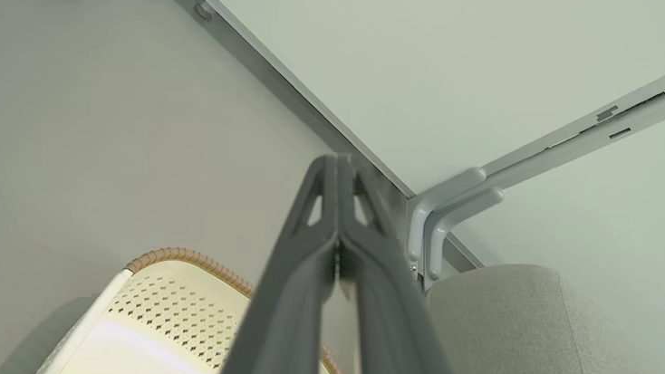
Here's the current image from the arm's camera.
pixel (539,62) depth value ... 0.737 metres
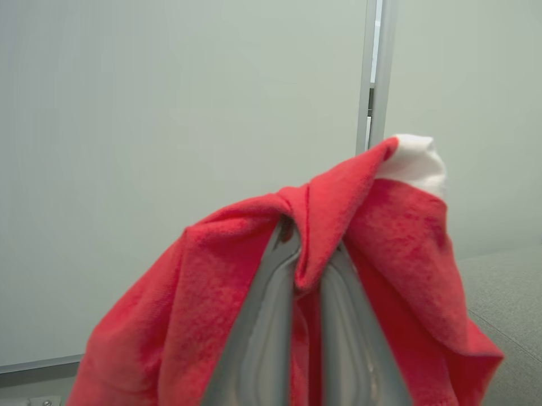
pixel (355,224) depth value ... 0.086 metres
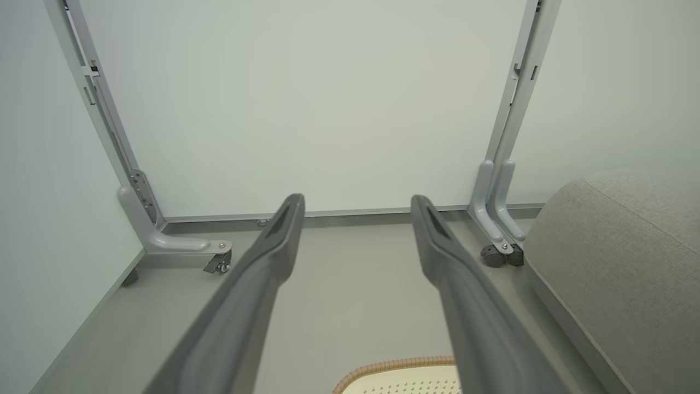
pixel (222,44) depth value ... 0.568 metres
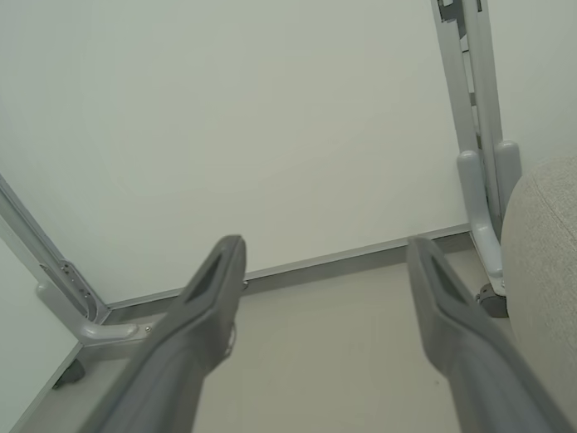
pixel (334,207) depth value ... 0.844 metres
